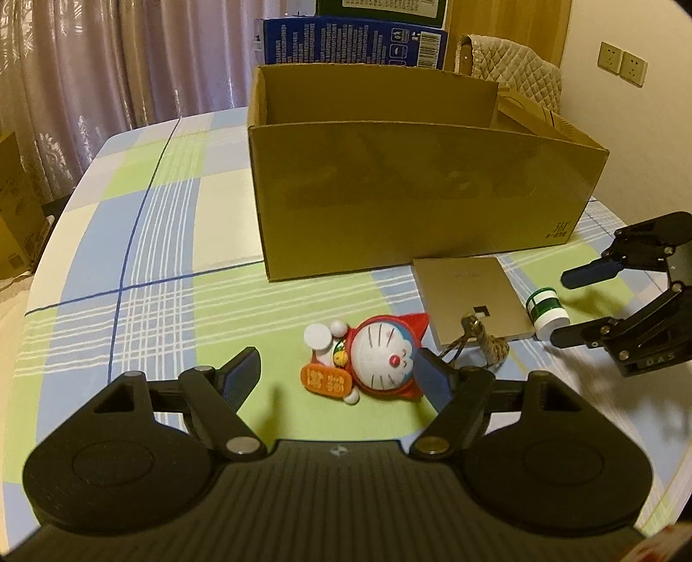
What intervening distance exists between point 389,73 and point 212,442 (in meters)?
0.405

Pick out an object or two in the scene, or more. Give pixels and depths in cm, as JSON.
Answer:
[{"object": "open cardboard box", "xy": [424, 194], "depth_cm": 22.2}, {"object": "jar", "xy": [546, 311], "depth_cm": 21.3}]

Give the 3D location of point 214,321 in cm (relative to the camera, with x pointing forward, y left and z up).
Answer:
(22.8, 9.3, -3.5)

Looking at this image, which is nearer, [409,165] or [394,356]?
[394,356]

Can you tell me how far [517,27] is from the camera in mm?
580

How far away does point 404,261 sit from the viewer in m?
0.271

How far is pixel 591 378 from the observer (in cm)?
19.4

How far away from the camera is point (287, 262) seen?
0.245 meters

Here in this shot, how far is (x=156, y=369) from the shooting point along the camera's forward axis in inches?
7.63

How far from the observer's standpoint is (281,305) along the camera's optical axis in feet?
0.795

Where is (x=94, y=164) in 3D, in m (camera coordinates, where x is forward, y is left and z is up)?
(0.413, 0.419, 0.190)

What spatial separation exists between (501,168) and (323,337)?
180mm

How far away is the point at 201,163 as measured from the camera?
1.307ft

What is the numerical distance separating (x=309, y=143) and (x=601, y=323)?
0.223m

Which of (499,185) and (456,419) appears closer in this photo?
(456,419)

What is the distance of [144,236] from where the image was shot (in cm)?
29.1

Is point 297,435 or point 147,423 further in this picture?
point 297,435

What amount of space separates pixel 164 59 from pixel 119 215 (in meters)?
1.131
